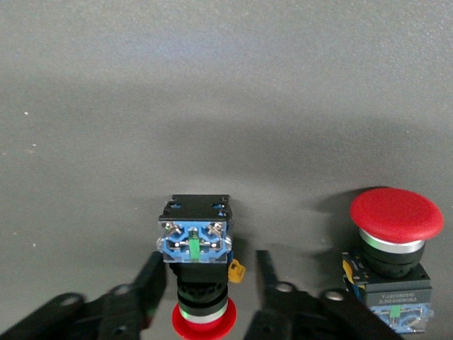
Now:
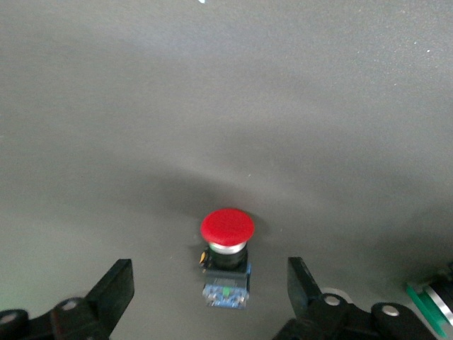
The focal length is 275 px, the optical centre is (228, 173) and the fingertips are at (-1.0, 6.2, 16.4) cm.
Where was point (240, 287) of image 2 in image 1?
[421, 303]
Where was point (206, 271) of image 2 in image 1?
[367, 285]
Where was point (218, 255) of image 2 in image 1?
[389, 258]
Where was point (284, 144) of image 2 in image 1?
out of view
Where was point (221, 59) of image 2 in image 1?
out of view
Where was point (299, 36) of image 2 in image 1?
out of view
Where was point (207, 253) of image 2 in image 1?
[350, 260]
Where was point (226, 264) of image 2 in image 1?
[399, 270]
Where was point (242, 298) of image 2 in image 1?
[421, 318]
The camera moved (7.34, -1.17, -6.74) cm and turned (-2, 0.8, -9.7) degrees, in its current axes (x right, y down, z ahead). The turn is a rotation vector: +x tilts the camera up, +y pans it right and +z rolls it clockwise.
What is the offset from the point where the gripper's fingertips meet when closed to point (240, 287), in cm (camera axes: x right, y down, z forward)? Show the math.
In image 1: (421, 303)
Lens distortion: small
With the camera's turn undone = (421, 303) rotated by (2, -0.8, 9.7) degrees = (389, 320)
Parallax in x = 389 - 240 = 149 px
Pixels from centre = 389 - 228 = 161 px
Depth = (focal length · move right - pixels from centre · move ahead) / parallax = (275 · 7.34 - 161 · (-6.74)) / 149 = (2018.5 - (-1085.14)) / 149 = 3103.64 / 149 = 20.8 cm
Right of the camera = (x - centre x) · depth / focal length = (240 - 228) · 20.8 / 275 = 0.9 cm
Down from the camera = (y - centre y) · depth / focal length = (287 - 173) · 20.8 / 275 = 8.6 cm
From the fingertips = (right, down, depth) - fingertips = (0.9, 8.6, 20.8) - (-1.0, 6.2, 16.4) = (1.9, 2.4, 4.4) cm
Would closing now pinch that exact spot? no
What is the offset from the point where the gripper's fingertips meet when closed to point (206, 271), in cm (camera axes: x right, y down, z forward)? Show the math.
In image 1: (367, 285)
Lens distortion: small
With the camera's turn undone = (367, 285) rotated by (2, -0.8, 9.7) degrees = (341, 294)
Parallax in x = 341 - 206 = 135 px
Pixels from centre = 341 - 228 = 113 px
Depth = (focal length · move right - pixels from centre · move ahead) / parallax = (275 · 7.34 - 113 · (-6.74)) / 135 = (2018.5 - (-761.62)) / 135 = 2780.12 / 135 = 20.6 cm
Right of the camera = (x - centre x) · depth / focal length = (206 - 228) · 20.6 / 275 = -1.6 cm
Down from the camera = (y - centre y) · depth / focal length = (271 - 173) · 20.6 / 275 = 7.3 cm
From the fingertips = (right, down, depth) - fingertips = (-1.6, 7.3, 20.6) - (-1.0, 6.2, 16.4) = (-0.6, 1.1, 4.2) cm
Would closing now pinch that exact spot? no
